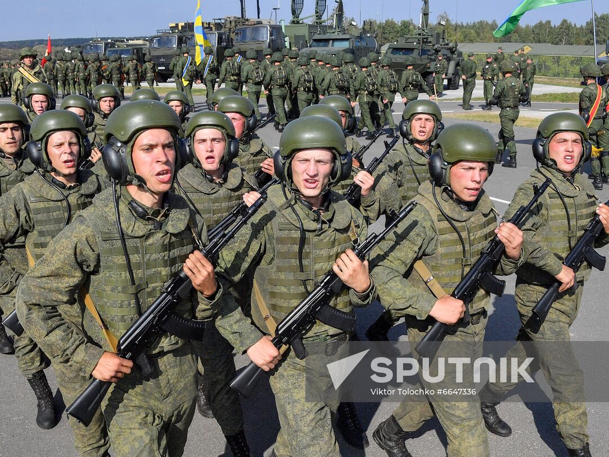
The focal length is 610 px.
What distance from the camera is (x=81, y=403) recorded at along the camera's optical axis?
2.82 meters

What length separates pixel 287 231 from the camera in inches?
137

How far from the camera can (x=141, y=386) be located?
299 centimetres

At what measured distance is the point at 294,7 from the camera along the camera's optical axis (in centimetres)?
3260

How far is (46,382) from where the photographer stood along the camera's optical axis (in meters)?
4.80

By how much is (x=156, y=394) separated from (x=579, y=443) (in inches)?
110

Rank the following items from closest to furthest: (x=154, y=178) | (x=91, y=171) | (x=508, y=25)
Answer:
(x=154, y=178) < (x=91, y=171) < (x=508, y=25)

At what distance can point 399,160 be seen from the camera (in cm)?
652

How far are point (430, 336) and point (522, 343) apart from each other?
1296 millimetres

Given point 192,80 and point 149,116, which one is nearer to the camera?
point 149,116

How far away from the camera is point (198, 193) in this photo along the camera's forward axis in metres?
4.89

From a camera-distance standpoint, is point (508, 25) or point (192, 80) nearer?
point (508, 25)

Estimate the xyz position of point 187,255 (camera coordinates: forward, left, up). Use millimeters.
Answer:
(3055, 591, -138)

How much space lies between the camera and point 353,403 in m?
4.87

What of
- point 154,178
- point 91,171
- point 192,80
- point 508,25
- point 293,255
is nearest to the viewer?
point 154,178

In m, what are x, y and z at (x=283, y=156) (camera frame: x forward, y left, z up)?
(3.68, 0.13, 0.44)

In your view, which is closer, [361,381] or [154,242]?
[154,242]

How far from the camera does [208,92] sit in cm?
2410

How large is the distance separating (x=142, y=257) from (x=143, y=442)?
2.89 feet

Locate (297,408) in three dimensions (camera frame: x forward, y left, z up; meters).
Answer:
(3.31, 0.04, -0.98)

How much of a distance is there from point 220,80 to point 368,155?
947 cm

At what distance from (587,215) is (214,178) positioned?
2897 mm

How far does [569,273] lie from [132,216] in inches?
119
